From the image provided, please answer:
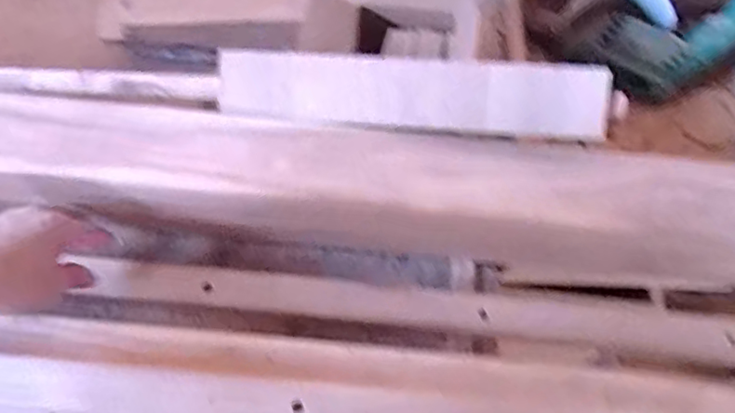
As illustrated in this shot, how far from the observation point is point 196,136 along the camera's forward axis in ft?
1.85

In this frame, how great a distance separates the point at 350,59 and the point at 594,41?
44.1 cm

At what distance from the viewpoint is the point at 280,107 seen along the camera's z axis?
1.873ft

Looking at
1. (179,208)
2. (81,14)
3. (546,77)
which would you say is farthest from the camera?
(81,14)

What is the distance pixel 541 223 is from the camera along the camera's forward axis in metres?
0.55

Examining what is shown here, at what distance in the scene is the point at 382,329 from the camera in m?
0.63

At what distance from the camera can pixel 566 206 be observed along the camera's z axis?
54.8 cm

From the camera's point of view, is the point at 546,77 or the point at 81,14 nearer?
the point at 546,77

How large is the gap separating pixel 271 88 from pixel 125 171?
0.15m

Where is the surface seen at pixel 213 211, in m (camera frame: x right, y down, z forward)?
(-0.149, 0.005, 0.596)

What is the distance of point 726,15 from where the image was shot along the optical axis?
79.9cm

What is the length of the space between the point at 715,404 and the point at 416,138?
1.169 feet

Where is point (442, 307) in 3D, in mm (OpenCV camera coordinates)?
(76, 103, 625)

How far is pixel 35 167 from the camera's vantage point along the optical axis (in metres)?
0.55

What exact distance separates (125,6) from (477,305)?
0.54 meters

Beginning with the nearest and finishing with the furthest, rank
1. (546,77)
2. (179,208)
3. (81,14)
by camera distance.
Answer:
(546,77) → (179,208) → (81,14)

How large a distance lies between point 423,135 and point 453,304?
180mm

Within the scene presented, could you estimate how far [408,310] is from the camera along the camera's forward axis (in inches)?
24.67

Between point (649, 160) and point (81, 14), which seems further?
point (81, 14)

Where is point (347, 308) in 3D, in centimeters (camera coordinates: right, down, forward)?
(-2.0, 10.4, 62.7)

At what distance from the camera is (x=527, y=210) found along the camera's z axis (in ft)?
1.79

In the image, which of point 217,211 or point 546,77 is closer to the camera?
point 546,77

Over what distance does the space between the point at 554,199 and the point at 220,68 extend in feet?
1.10
